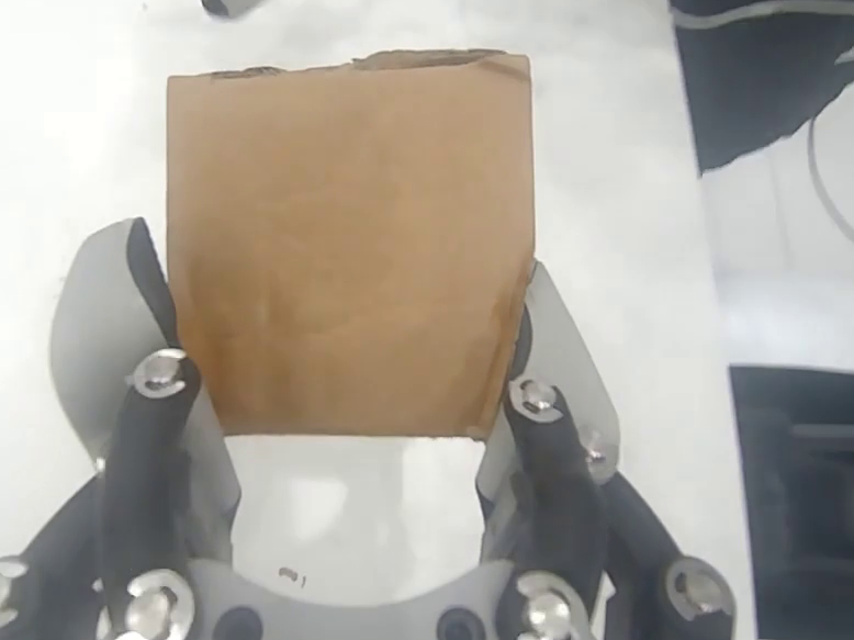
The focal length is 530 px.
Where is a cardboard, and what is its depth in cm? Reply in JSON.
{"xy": [350, 215], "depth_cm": 10.6}
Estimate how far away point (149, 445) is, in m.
0.08
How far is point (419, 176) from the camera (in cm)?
10.6
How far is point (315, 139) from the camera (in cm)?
10.7
